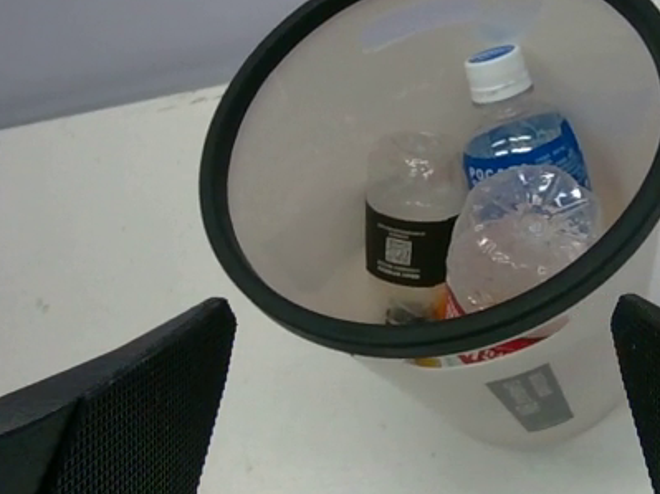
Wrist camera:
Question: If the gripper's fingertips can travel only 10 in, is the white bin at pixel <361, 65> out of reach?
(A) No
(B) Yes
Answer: A

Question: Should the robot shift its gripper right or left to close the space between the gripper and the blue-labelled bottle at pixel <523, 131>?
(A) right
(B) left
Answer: A

